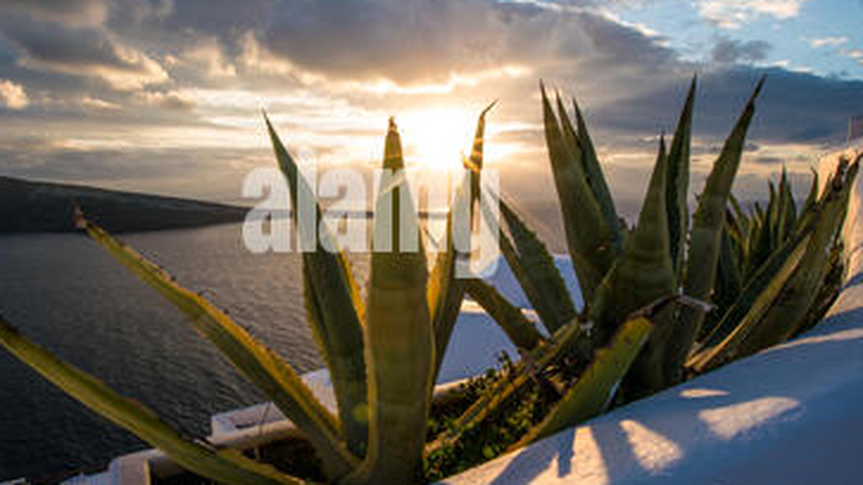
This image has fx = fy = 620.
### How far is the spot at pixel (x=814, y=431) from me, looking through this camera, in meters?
About 0.957 meters

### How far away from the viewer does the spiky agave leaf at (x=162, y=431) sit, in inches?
About 44.0 inches

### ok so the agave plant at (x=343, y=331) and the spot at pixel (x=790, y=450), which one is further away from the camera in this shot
The agave plant at (x=343, y=331)

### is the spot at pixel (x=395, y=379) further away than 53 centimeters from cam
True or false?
True

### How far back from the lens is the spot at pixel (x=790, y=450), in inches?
About 36.9 inches

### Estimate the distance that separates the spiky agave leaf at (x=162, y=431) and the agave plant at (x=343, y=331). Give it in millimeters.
About 401 millimeters

